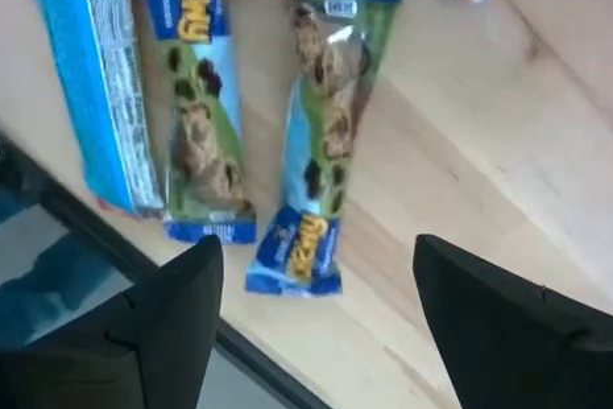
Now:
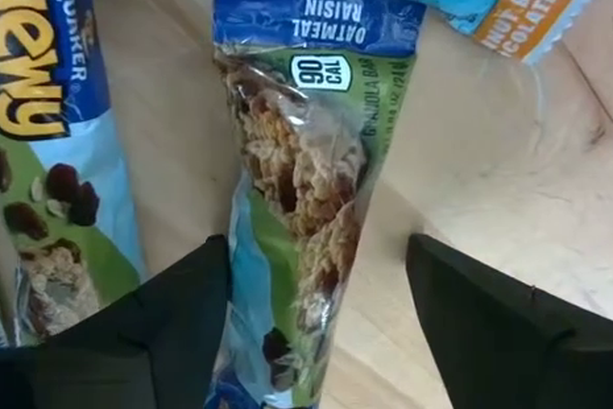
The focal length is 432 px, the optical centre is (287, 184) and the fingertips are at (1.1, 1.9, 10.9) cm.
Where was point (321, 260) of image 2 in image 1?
[337, 112]
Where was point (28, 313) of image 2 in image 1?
[177, 152]
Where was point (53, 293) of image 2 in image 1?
[194, 136]
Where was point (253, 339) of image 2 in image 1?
[298, 170]
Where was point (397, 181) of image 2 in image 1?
[399, 84]
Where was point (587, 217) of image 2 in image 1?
[533, 111]
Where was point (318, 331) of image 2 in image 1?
[336, 161]
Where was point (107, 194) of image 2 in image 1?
[226, 84]
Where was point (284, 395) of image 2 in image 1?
[314, 203]
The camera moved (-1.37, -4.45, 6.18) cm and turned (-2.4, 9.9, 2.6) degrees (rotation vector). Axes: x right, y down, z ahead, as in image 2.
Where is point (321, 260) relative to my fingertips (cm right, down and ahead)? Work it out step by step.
Match in image 1: (337, 112)
Lens distortion: small
Corrected for the turn = (337, 112) rotated by (2.4, -9.9, -2.6) degrees = (258, 93)
Parallax in y = 93 - 260 = -167 px
Pixels from centre = 93 - 184 = -91 px
Depth = (focal length · move down - pixels from centre · move ahead) / parallax = (432 · (-4.45) - (-91) · 6.18) / (-167) = (-1922.4 - (-562.38)) / (-167) = -1360.02 / (-167) = 8.1 cm
Right of the camera = (x - centre x) · depth / focal length = (321 - 287) · 8.1 / 432 = 0.6 cm
Down from the camera = (y - centre y) · depth / focal length = (260 - 184) · 8.1 / 432 = 1.4 cm
From the fingertips = (right, down, depth) - fingertips = (0.6, 1.4, 8.1) - (1.1, 1.9, 10.9) = (-0.5, -0.5, -2.8) cm
Would closing now pinch that exact spot? maybe
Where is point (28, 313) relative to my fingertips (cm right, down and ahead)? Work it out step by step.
Match in image 1: (177, 152)
Lens distortion: small
Corrected for the turn = (177, 152) rotated by (2.4, -9.9, -2.6) degrees = (90, 138)
Parallax in y = 138 - 313 = -175 px
Pixels from centre = 138 - 184 = -46 px
Depth = (focal length · move down - pixels from centre · move ahead) / parallax = (432 · (-4.45) - (-46) · 6.18) / (-175) = (-1922.4 - (-284.28)) / (-175) = -1638.12 / (-175) = 9.4 cm
Right of the camera = (x - centre x) · depth / focal length = (28 - 287) · 9.4 / 432 = -5.6 cm
Down from the camera = (y - centre y) · depth / focal length = (313 - 184) · 9.4 / 432 = 2.8 cm
From the fingertips = (right, down, depth) - fingertips = (-5.6, 2.8, 9.4) - (1.1, 1.9, 10.9) = (-6.7, 0.9, -1.5) cm
Would closing now pinch that exact spot? no
